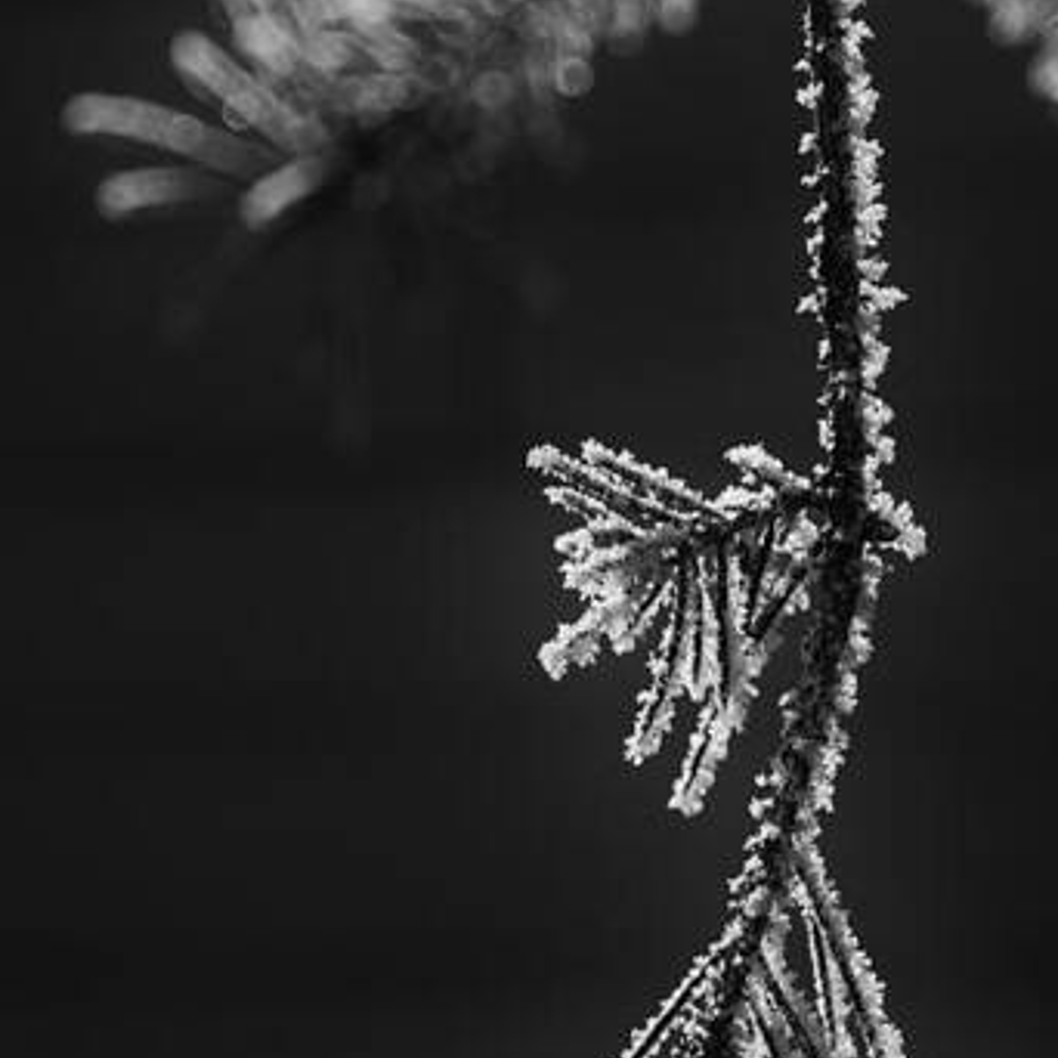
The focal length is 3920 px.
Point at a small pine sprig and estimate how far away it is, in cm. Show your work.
Location: (679, 589)
Edges: (657, 468), (700, 805)
Size in the image = √((700 - 657)² + (805 - 468)²) = 340 px
True size ≈ 2.7 cm
Depth = focal length × true size / size in the image = 3920 × 2.7 / 340 = 31.1 cm
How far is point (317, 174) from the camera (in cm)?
40.4
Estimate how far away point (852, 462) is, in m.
0.306
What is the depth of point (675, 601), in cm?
31.1
